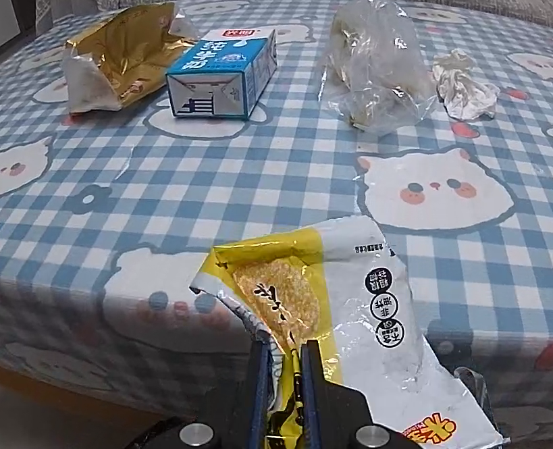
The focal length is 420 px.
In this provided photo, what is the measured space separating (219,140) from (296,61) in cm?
15.9

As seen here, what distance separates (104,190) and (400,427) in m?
0.24

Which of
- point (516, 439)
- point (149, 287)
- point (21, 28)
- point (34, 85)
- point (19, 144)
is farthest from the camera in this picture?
point (21, 28)

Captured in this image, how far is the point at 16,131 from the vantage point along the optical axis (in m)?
0.36

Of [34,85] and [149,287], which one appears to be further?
[34,85]

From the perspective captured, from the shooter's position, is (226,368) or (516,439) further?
(516,439)

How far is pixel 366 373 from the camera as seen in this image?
0.12 m

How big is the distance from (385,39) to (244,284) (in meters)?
0.24

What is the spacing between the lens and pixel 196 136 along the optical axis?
308 mm

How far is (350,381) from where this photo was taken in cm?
12.3

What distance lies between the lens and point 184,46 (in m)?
0.42

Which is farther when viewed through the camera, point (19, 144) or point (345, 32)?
point (19, 144)

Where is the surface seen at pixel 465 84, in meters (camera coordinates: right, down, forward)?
(0.162, -0.123, 0.320)

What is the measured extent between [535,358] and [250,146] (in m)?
0.23

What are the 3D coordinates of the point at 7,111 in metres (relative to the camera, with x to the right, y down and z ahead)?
(-0.312, -0.137, 0.400)

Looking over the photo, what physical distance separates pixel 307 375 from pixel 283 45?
1.359 ft

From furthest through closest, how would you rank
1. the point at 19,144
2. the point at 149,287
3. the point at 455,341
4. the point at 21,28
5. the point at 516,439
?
1. the point at 21,28
2. the point at 19,144
3. the point at 516,439
4. the point at 149,287
5. the point at 455,341

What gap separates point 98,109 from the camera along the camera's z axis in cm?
36.0

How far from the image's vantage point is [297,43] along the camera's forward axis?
0.44 metres

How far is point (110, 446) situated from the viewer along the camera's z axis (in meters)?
0.57

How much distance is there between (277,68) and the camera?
39.2 cm

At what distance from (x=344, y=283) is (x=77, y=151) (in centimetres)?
26.3

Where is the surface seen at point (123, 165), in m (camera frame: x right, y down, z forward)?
(-0.111, -0.044, 0.289)
